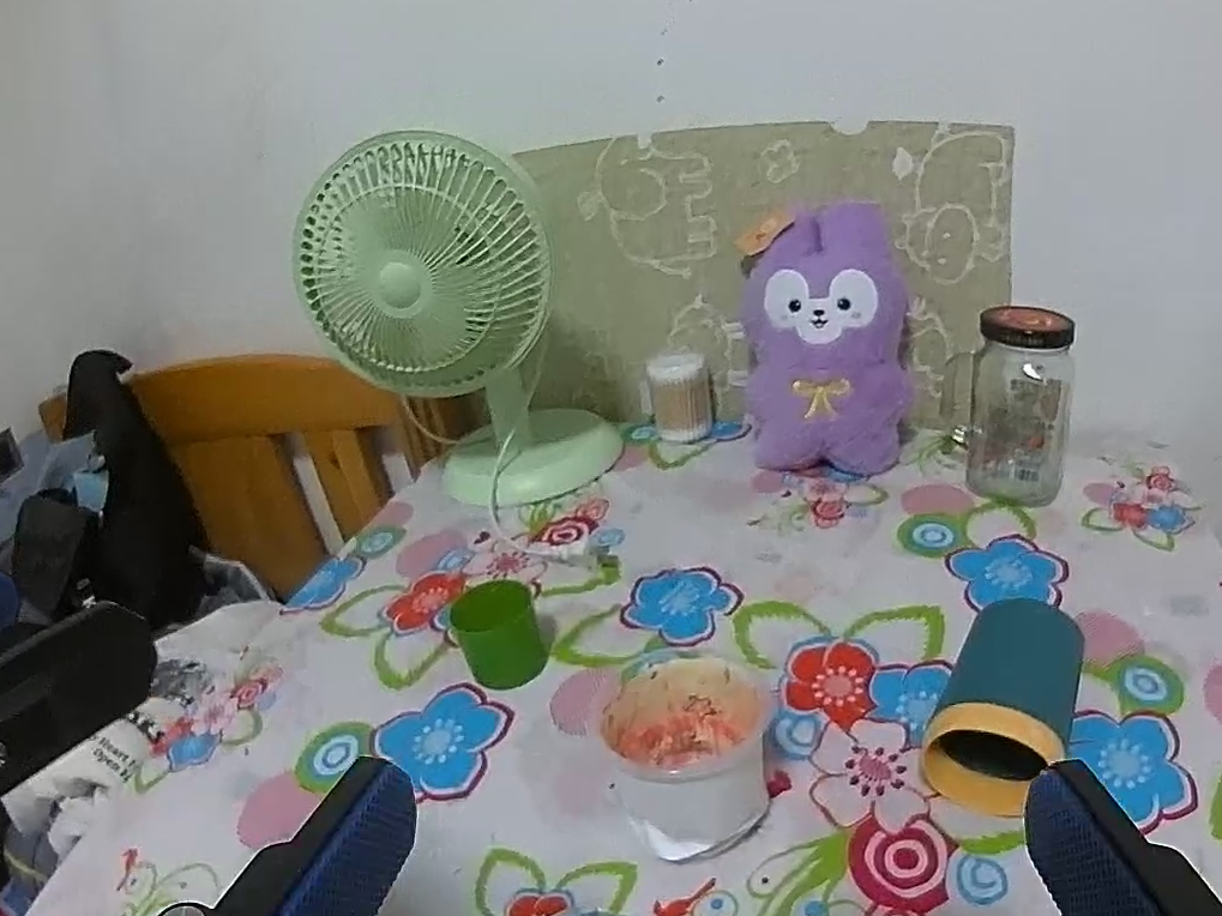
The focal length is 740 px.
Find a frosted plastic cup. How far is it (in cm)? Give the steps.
Pixel: (687, 722)
Edges: (686, 652), (686, 859)
Apparent size = 859 - 652 = 207 px
Real size ~ 9.3 cm
Distance = focal length * real size / apparent size = 740 * 9.3 / 207 = 33.2 cm
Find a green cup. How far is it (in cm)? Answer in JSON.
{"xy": [494, 625], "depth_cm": 44.5}
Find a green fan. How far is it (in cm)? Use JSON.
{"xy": [421, 252], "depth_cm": 46.4}
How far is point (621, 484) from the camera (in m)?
0.630
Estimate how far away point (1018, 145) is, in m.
0.518
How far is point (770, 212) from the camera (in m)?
0.603
